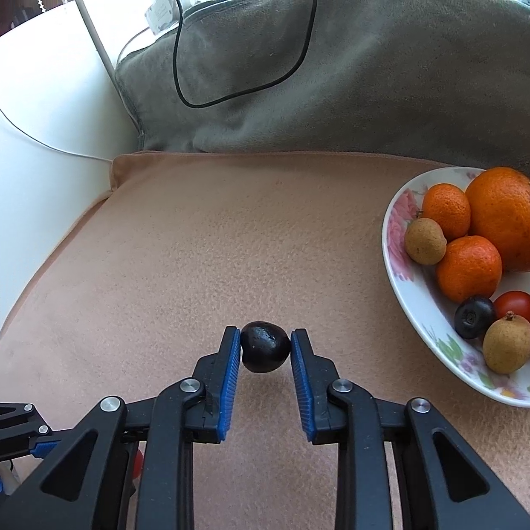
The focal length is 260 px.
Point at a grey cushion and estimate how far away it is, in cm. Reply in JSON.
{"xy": [388, 85], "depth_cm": 14.8}
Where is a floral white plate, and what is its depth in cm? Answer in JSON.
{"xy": [423, 315], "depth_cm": 10.4}
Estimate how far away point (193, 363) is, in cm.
15.4
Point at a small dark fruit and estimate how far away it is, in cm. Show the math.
Position in the image: (265, 352)
Endpoints: (263, 321), (268, 372)
Size in the image = sqrt((268 - 263)^2 + (372 - 321)^2) = 51 px
Actual size ≈ 2.5 cm
Depth = focal length * actual size / size in the image = 260 * 2.5 / 51 = 12.7 cm
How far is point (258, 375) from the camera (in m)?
0.138
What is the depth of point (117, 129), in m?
0.355
